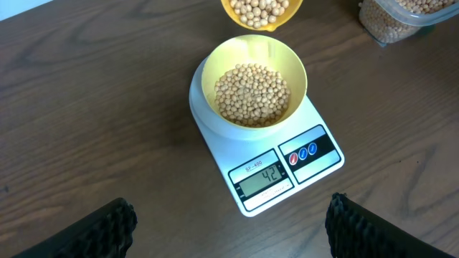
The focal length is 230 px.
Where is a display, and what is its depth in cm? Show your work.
Location: (268, 175)
Edge pixels: (242, 189), (278, 170)
Apparent span = sqrt((278 - 242)**2 + (189 - 170)**2) = 41 px
True span ~ 5.0 cm
Distance from the camera = focal length * true span / apparent span = 230 * 5.0 / 41 = 28.0 cm
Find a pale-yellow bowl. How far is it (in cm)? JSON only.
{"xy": [249, 49], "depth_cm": 29.3}
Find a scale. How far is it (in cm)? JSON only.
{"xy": [271, 161], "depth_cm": 29.6}
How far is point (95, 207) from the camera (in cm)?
29.8
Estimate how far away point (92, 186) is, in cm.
30.6
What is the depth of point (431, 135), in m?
0.328
